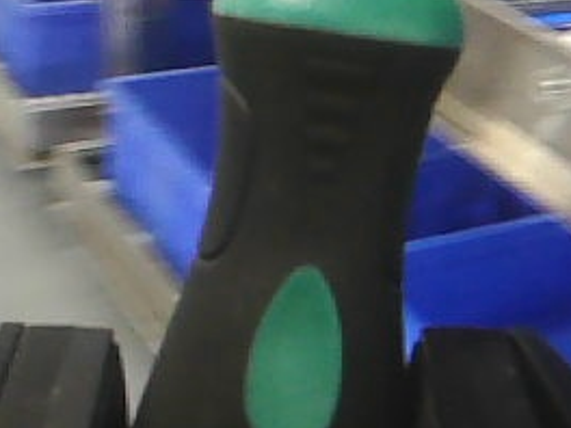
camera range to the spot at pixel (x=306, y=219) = 11.1 centimetres
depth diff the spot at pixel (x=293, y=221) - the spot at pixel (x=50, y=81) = -153.6 centimetres
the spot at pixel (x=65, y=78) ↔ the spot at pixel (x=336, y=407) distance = 160.2 centimetres
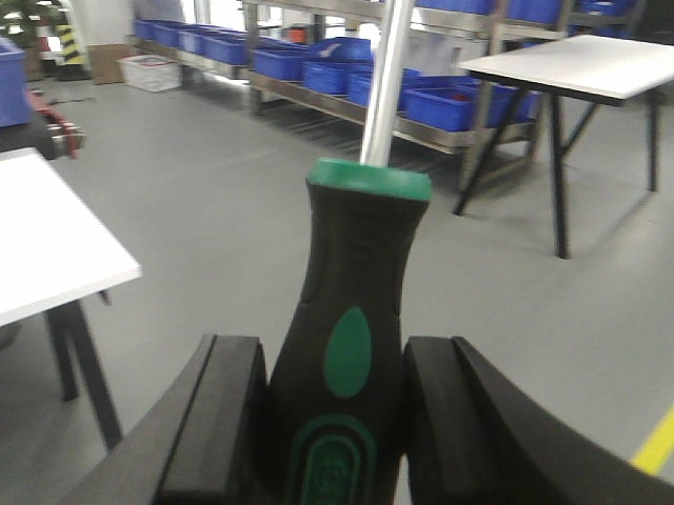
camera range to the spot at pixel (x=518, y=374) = 161.0 centimetres
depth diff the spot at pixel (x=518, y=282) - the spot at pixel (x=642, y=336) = 27.2 centimetres
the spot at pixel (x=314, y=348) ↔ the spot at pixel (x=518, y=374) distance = 166.3 centimetres
